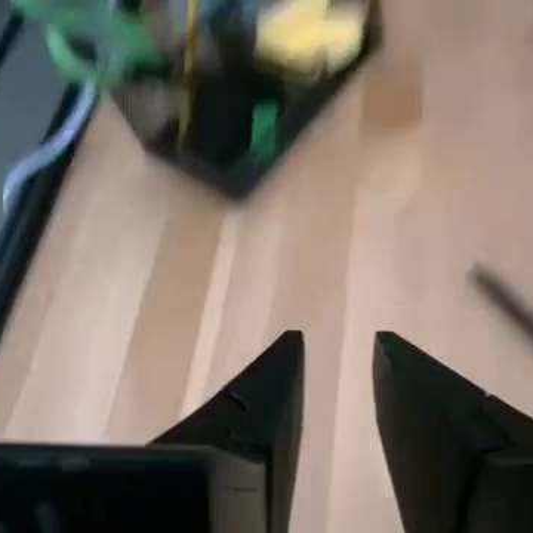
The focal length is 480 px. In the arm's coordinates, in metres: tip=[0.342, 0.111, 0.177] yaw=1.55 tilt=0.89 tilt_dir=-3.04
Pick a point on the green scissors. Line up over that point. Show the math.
Green scissors: pixel (82, 21)
Where the gripper would land: (361, 472)
Gap right in the image ≈ -0.142 m
Gap up in the image ≈ 0.231 m
Image right, in the arm's axes = (cos(yaw), sin(yaw)) = (cos(1.55), sin(1.55)) = (0.021, 1.000)
Image up, in the arm's axes = (-sin(yaw), cos(yaw)) = (-1.000, 0.021)
Move = gap right × image right + gap up × image up = -0.142 × (0.021, 1.000) + 0.231 × (-1.000, 0.021) = (-0.234, -0.137) m
Target = tip + move = (0.342, 0.111) + (-0.234, -0.137) = (0.108, -0.026) m
Length of the move = √((-0.234)² + (-0.137)²) = 0.271 m
Lined up before the move (within 0.02 m)? 0.271 ≥ 0.02, so no
